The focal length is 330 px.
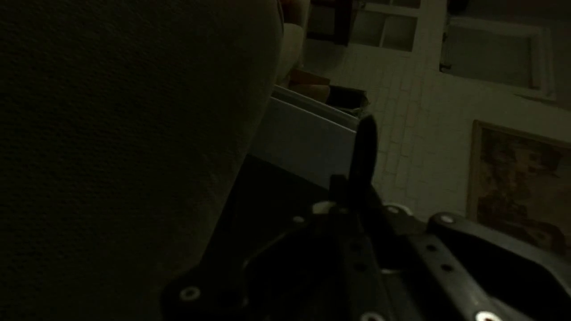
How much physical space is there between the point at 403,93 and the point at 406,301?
2215mm

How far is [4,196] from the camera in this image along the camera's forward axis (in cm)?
15.1

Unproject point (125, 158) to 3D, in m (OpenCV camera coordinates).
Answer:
(-0.095, -0.002, 0.192)

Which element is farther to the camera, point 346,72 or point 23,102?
point 346,72

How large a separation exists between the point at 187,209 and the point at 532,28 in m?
3.315

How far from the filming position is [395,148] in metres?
1.956

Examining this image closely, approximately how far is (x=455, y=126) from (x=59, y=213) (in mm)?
2202

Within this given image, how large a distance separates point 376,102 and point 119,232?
2.064m

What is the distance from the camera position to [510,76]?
242.8 centimetres

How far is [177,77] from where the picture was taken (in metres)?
0.222

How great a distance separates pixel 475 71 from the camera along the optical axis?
2.453 meters

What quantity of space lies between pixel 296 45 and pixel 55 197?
122.5 centimetres

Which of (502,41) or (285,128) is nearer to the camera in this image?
(285,128)

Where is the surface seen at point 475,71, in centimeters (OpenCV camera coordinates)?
(140.5, -67.7, 245.3)

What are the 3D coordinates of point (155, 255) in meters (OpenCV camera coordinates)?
(-0.085, 0.061, 0.212)

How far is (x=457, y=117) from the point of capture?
2.056 m

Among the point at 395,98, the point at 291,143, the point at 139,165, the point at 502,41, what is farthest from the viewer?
the point at 502,41

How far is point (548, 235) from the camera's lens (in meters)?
1.771

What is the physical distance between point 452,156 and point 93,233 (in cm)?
207.2

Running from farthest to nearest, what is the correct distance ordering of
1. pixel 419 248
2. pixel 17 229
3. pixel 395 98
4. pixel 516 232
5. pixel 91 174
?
1. pixel 395 98
2. pixel 516 232
3. pixel 91 174
4. pixel 17 229
5. pixel 419 248

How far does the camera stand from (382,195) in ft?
6.046

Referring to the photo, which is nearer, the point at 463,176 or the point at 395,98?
the point at 463,176

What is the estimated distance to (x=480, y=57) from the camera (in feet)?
8.245
